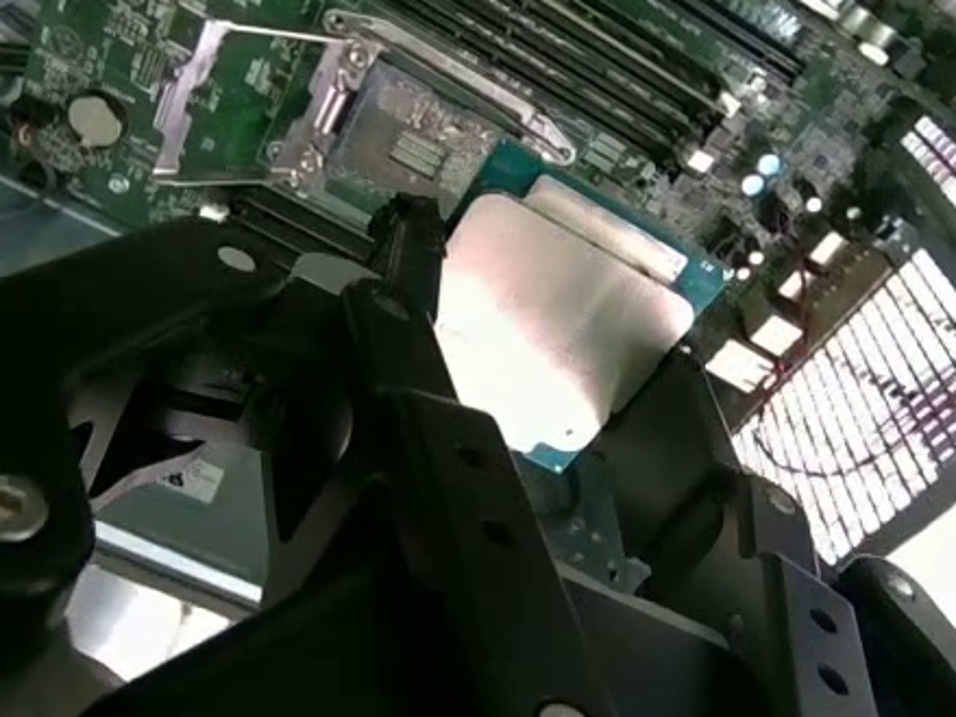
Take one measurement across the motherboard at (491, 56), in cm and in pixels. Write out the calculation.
Real span ≈ 32.9 cm
Edge pixels: (33, 56), (946, 56)
Apparent span = 946 - 33 = 913 px
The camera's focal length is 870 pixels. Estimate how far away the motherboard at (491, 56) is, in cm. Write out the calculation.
Distance from the camera = focal length · real span / apparent span = 870 · 32.9 / 913 = 31.4 cm
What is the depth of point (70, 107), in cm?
32.5
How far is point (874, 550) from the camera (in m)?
0.244
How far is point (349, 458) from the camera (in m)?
0.097
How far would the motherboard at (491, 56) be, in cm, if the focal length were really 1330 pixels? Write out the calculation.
Distance from the camera = focal length · real span / apparent span = 1330 · 32.9 / 913 = 47.9 cm
